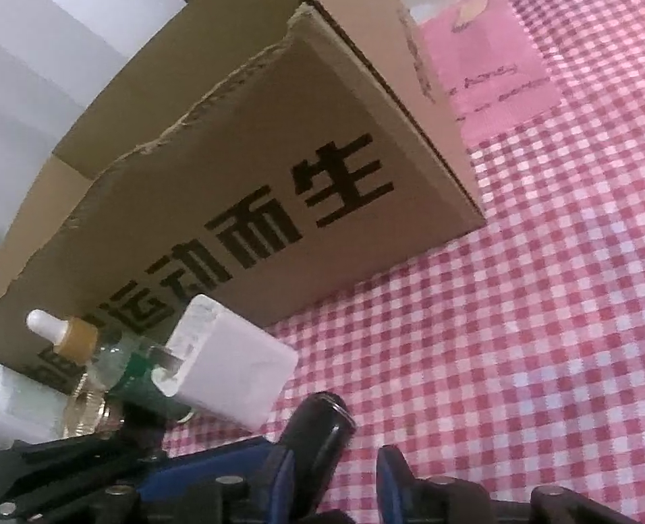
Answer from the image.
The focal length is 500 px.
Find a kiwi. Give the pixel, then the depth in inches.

No kiwi in view, so I can't say.

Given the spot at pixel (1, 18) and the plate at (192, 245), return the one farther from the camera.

I'd need a view that shows the plate, and this one doesn't.

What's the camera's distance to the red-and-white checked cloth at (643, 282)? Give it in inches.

Its depth is about 5.3 inches.

